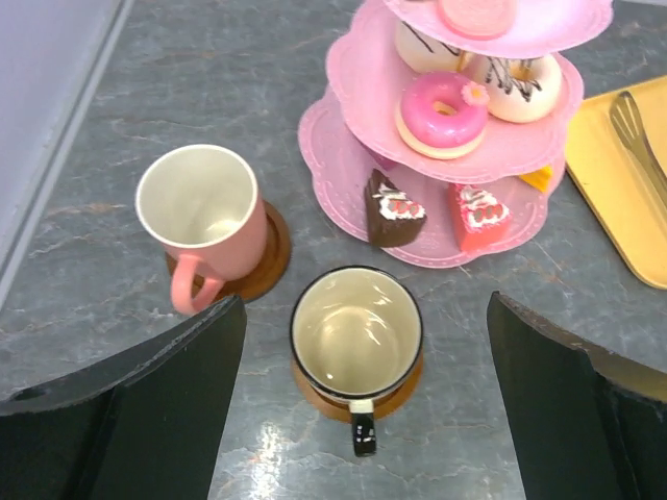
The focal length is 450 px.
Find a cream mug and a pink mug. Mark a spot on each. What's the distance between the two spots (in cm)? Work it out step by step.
Cream mug: at (356, 323), depth ≈ 38.0 cm
Pink mug: at (197, 198), depth ≈ 36.6 cm
Offset in the image plane ≈ 16.6 cm
Depth offset = 38.0 - 36.6 = 1.4 cm
Distance = √(offset in the image plane² + depth offset²) = √(16.6² + 1.4²) = 16.7 cm
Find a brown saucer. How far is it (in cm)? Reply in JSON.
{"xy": [268, 270], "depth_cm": 39.8}
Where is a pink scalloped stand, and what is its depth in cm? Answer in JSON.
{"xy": [369, 73], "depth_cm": 36.5}
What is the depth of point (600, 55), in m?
0.54
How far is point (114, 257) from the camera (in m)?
0.40
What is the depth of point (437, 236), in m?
0.42
